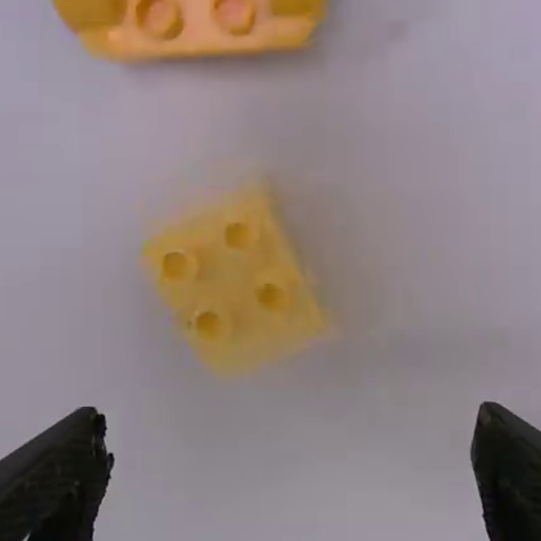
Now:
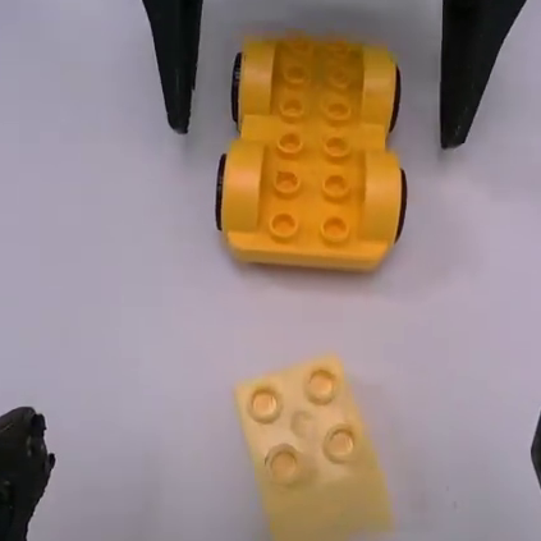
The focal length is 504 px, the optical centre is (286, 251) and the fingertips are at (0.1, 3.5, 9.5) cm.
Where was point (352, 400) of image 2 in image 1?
[278, 249]
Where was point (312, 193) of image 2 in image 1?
out of view
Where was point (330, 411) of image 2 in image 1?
[254, 261]
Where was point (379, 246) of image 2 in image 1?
[302, 21]
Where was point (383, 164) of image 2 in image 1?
out of view
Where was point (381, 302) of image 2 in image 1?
[320, 80]
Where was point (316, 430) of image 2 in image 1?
[241, 286]
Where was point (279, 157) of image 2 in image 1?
out of view
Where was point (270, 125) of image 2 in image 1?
out of view
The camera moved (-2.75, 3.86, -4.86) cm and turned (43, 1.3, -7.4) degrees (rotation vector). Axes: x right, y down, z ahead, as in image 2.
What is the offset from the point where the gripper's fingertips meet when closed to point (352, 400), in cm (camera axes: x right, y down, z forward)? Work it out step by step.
Same point in image 1: (278, 249)
Lens distortion: small
Corrected for the turn = (278, 249) rotated by (-43, -1.3, 7.4) degrees = (230, 713)
Parallax in y = 713 - 400 = 313 px
Pixels from centre = 713 - 251 = 462 px
Depth = (focal length * move down - pixels from centre * move ahead) / parallax = (504 * 3.86 - 462 * (-4.86)) / 313 = (1945.44 - (-2245.32)) / 313 = 4190.76 / 313 = 13.4 cm
Right of the camera = (x - centre x) * depth / focal length = (352 - 286) * 13.4 / 504 = 1.8 cm
Down from the camera = (y - centre y) * depth / focal length = (400 - 251) * 13.4 / 504 = 4.0 cm
Offset = (right, down, depth) - fingertips = (1.8, 4.0, 13.4) - (0.1, 3.5, 9.5) = (1.7, 0.5, 3.9) cm
Would the fingertips close on that exact spot? no
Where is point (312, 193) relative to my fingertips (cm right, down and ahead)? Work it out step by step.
Same point in image 1: out of view, so can't triangulate
Estimated depth: about 16.4 cm
Right of the camera = (x - centre x) * depth / focal length = (312 - 286) * 16.4 / 504 = 0.8 cm
Down from the camera = (y - centre y) * depth / focal length = (193 - 251) * 16.4 / 504 = -1.9 cm
Offset = (right, down, depth) - fingertips = (0.8, -1.9, 16.4) - (0.1, 3.5, 9.5) = (0.7, -5.4, 6.9) cm
Would the fingertips close on that exact spot? no
